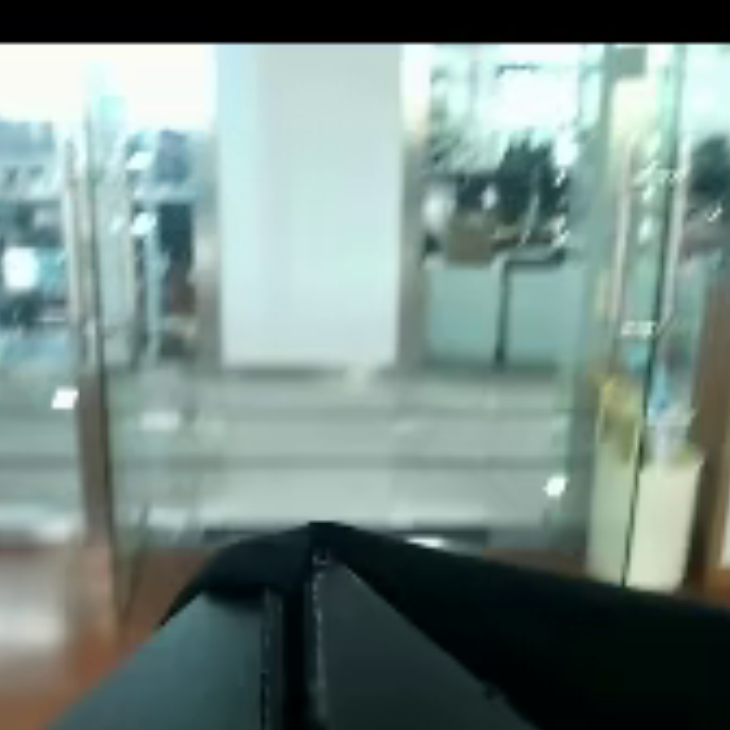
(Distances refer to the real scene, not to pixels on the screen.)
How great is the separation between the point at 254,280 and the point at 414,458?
1.652 ft

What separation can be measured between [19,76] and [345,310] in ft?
2.428

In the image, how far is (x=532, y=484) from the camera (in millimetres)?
2205

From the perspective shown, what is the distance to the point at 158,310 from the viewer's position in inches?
79.76

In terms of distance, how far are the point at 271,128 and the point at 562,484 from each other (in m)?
0.938

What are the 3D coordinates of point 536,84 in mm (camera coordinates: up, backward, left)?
(524, -2006, -320)

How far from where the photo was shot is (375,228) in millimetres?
2026

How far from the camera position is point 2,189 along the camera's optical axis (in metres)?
1.940

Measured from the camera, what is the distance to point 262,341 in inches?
81.23

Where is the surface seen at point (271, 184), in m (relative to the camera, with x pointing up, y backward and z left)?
(0.339, -1.980, 0.176)

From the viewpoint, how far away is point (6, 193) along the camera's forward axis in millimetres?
1944

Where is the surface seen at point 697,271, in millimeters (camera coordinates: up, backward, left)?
(180, -2076, -644)

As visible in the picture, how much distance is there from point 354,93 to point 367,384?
0.567 metres

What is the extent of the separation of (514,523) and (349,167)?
2.689 ft

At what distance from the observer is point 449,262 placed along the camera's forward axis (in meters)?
2.072

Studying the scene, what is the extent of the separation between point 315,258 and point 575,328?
54.4cm

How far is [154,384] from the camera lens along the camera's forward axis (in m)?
2.072

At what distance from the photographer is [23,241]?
1971 mm
